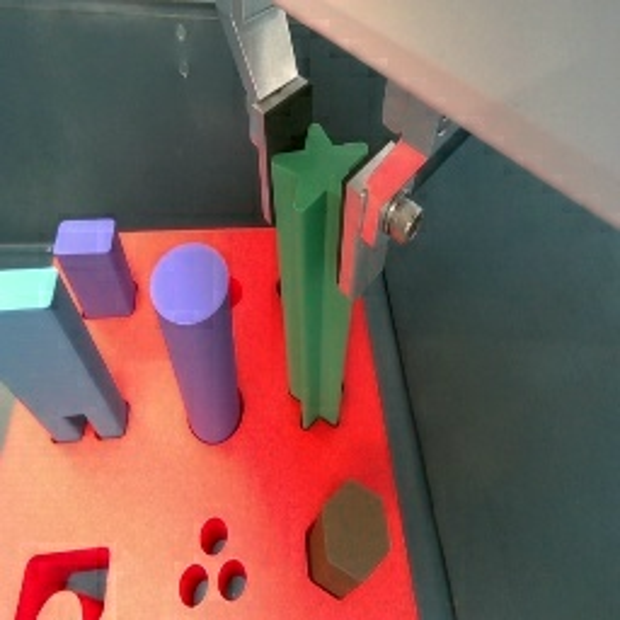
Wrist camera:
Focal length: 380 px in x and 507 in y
### What is the depth value of the spot at pixel (250, 260) in inches? A rough figure will do.
around 12 inches

### what's the gap in depth from the spot at pixel (599, 524) to the spot at pixel (173, 245)
In inches, please. A rough figure will do.
around 4 inches

### Which has the lower depth value, the spot at pixel (400, 449) or the spot at pixel (146, 584)?
the spot at pixel (146, 584)

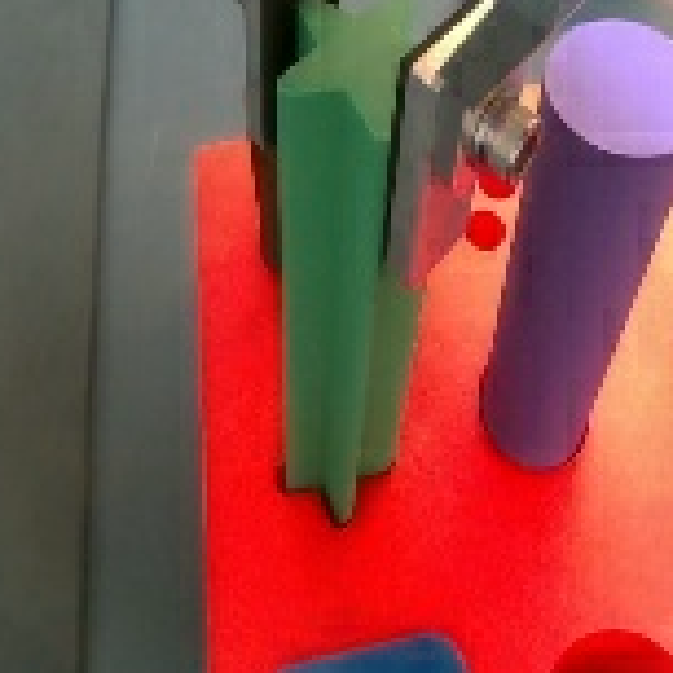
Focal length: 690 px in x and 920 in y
### What is the depth value of the spot at pixel (437, 560) in inches? A rough figure will do.
around 7 inches

### Which has the lower depth value, the spot at pixel (248, 640) or the spot at pixel (670, 19)?
the spot at pixel (248, 640)

